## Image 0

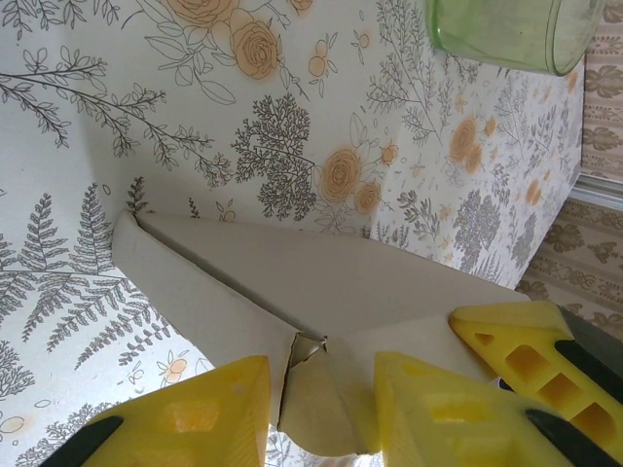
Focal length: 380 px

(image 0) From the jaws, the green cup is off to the right as seen in the photo.
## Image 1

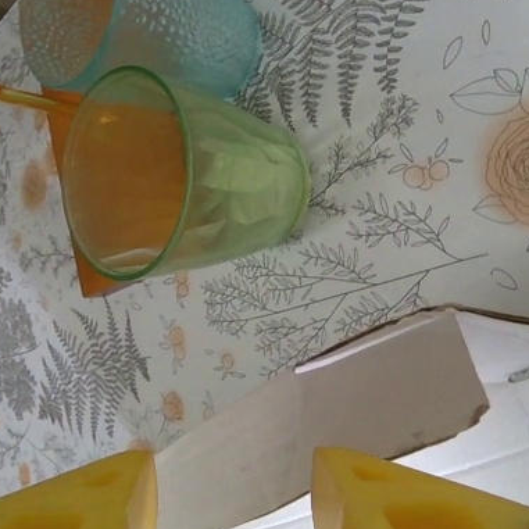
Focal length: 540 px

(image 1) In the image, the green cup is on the left.
